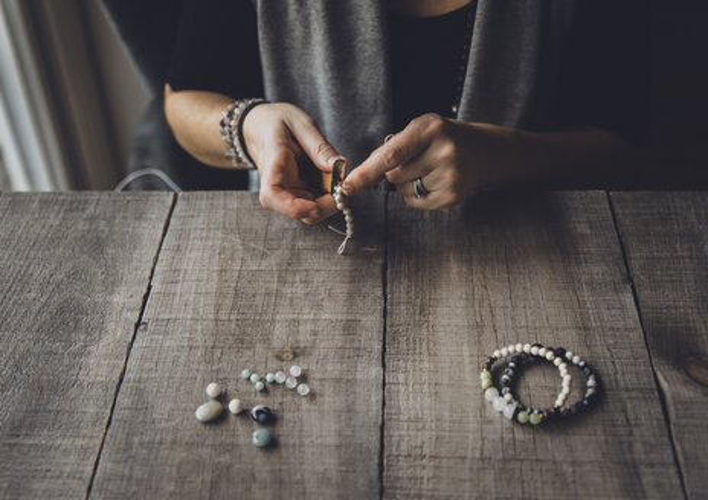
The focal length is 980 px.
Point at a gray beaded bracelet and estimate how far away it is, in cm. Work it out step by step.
Location: (237, 131)
Opposite edges: (235, 165), (240, 99)
Apparent size = sqrt((240 - 235)**2 + (165 - 99)**2) = 66 px
Actual size ~ 5.8 cm
Depth = focal length * actual size / apparent size = 980 * 5.8 / 66 = 86.1 cm
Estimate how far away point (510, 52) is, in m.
0.914
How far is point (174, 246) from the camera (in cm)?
73.5
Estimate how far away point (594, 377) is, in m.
0.640
